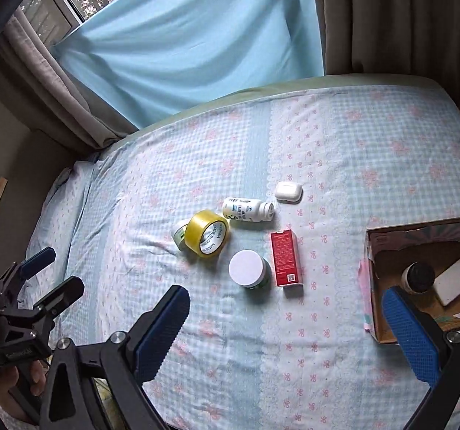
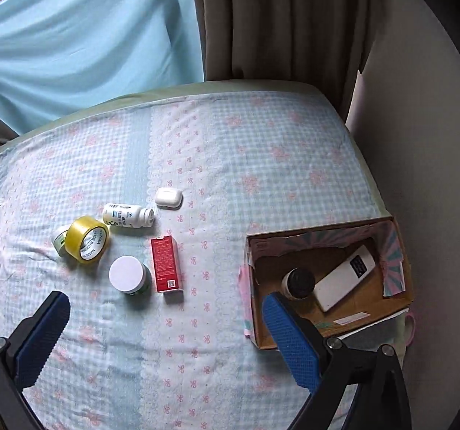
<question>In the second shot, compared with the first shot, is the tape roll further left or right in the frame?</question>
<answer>Left</answer>
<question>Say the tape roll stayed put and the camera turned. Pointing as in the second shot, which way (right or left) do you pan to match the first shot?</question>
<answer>Left</answer>
